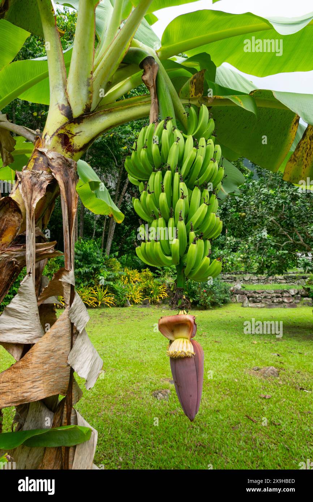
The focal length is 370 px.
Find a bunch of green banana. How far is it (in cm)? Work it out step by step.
Pixel: (178, 194)
Edges: (187, 276), (190, 106)
Size in pixels = √((190 - 187)² + (276 - 106)²) = 170 px
Actual size ≈ 72.3 cm
Distance = focal length · actual size / size in pixels = 370 · 72.3 / 170 = 157.4 cm
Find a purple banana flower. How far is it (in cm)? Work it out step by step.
Pixel: (185, 361)
Edges: (176, 315), (193, 419)
Size in pixels = √((193 - 176)² + (419 - 315)²) = 105 px
Actual size ≈ 40.1 cm
Distance = focal length · actual size / size in pixels = 370 · 40.1 / 105 = 141.3 cm
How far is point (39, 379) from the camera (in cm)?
133.6
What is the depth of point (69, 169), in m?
1.569
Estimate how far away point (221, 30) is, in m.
1.988
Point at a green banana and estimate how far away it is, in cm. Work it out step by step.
Pixel: (181, 236)
Edges: (181, 216), (181, 255)
Size in pixels = 255 - 216 = 39 px
Actual size ≈ 15.7 cm
Distance = focal length · actual size / size in pixels = 370 · 15.7 / 39 = 148.9 cm
